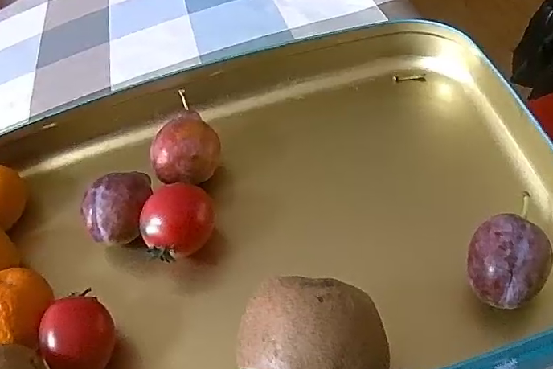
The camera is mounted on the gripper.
Input: A vertical line starts at the photo's centre and slides sideways. To cross the lone plum before reaching a side edge, which way should it slide, left or right?
Output: right
Input: If an object at the centre and the lone plum were listed from left to right, would the lone plum be listed before or after the centre object?
Output: after
